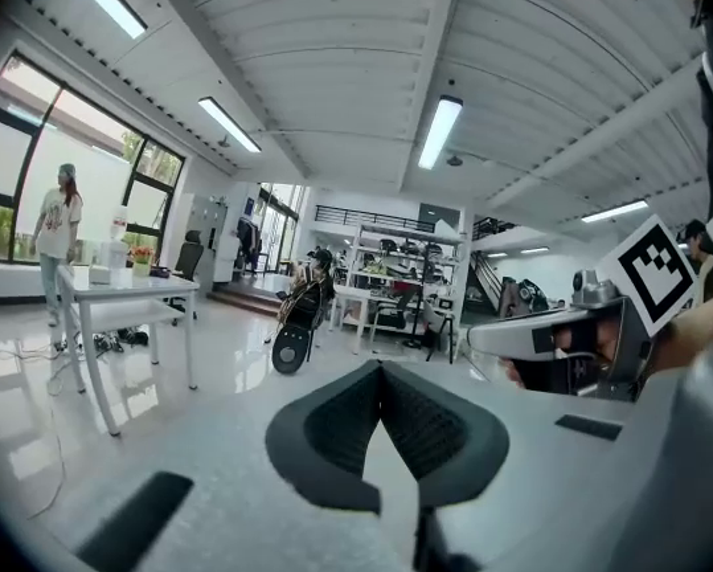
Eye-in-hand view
Q: Depth reading at the spot at pixel (394, 195)? Measure in m. Digits only.
A: 3.66
Q: I'm trying to figure out if the spot at pixel (320, 383) or the spot at pixel (389, 278) is closer to the camera. Which?
A: spot at pixel (320, 383)
Q: Is the spot at pixel (251, 287) nearer the camera than the spot at pixel (426, 151), or is it the reverse?
A: spot at pixel (426, 151)
Q: I need to know if the spot at pixel (277, 298) is closer than 2.9 m to the camera. Return a boolean.
A: false
Q: Distance from the spot at pixel (394, 195) to the spot at pixel (426, 151)? Measure in m. Digits only.
A: 1.83
